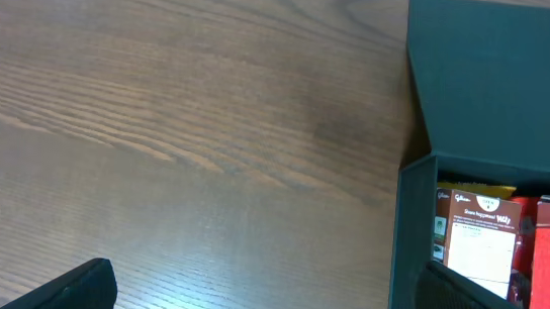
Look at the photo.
Q: The point at 144,153 is less than 26 inches from camera, true? Yes or no?
A: Yes.
Q: Distance from camera to the point at 503,17: does it exceed 9 inches? Yes or no?
A: Yes.
Q: How far away from the viewer does the point at 331,213 sit (inches)? Tell me briefly.
A: Close to 14.6 inches.
Q: What's the depth to the point at 271,161 (inches)? Answer in a sentence.
A: I'd estimate 15.1 inches.
Q: What's the depth to the point at 511,18 (inches)? Tell me briefly.
A: Maybe 17.0 inches.
Q: From where this photo was taken, how far away is the point at 421,25 (inches)? Tell me briefly.
A: Roughly 16.9 inches from the viewpoint.
Q: Guess how far the point at 462,235 is from the lens. Answer in inches. Tell me briefly.
A: Maybe 11.5 inches.
